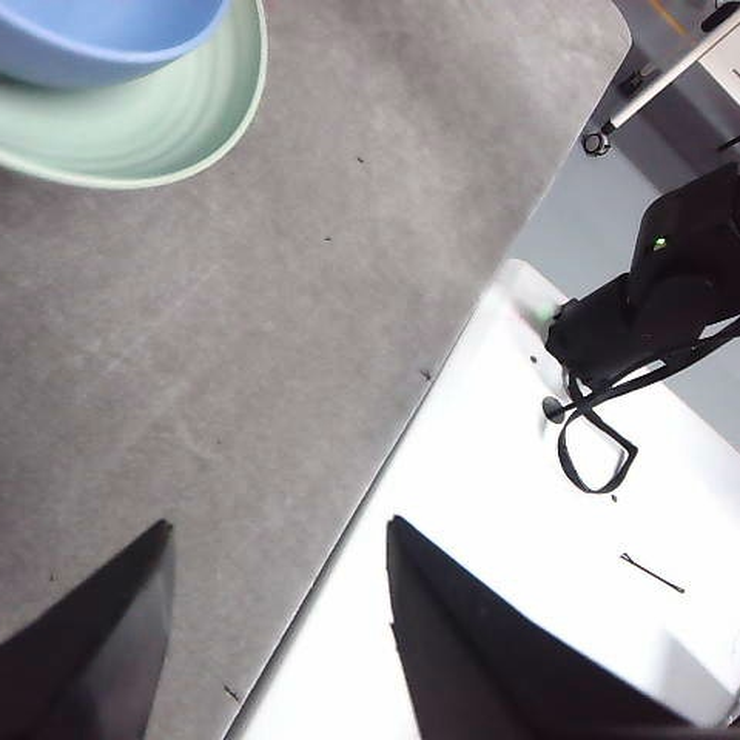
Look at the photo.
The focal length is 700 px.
Query: Which way in the onboard image, up or down, gets the tool pointing at the plate at (133, 130)?
Result: up
Query: Does the plate at (133, 130) lie left or right of the jaws?
Result: left
Query: Measure the gap from the fingertips to the strap at (571, 452). Round it.
Result: 0.40 m
Query: Forward gap along the tool axis between gripper tips and the plate at (133, 130)? Round it.
Result: 0.24 m
